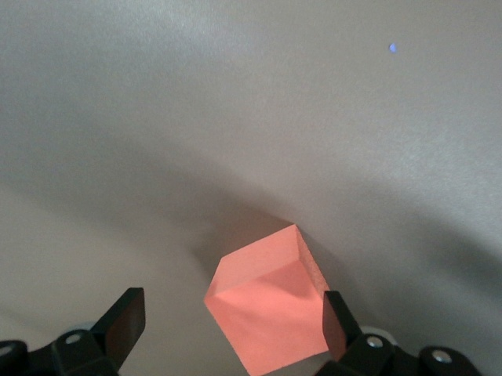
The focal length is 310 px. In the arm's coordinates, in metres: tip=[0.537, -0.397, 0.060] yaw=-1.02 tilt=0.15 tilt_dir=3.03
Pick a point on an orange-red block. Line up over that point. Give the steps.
Orange-red block: at (271, 309)
Spot straight below the gripper: (236, 298)
Error right in the image ~ 0.020 m
Error up in the image ~ -0.006 m
Image right, in the arm's axes = (cos(yaw), sin(yaw)) = (cos(-1.02), sin(-1.02)) = (0.523, -0.852)
Image up, in the arm's axes = (-sin(yaw), cos(yaw)) = (0.852, 0.523)
Move = error right * image right + error up * image up = 0.020 * (0.523, -0.852) + (-0.006) * (0.852, 0.523) = (0.005, -0.020) m
Goal = tip + move = (0.537, -0.397) + (0.005, -0.020) = (0.542, -0.417) m
Distance to move = sqrt(0.005**2 + (-0.020)**2) = 0.021 m
Lined up before moving (within 0.02 m)? 0.021 >= 0.02, so no
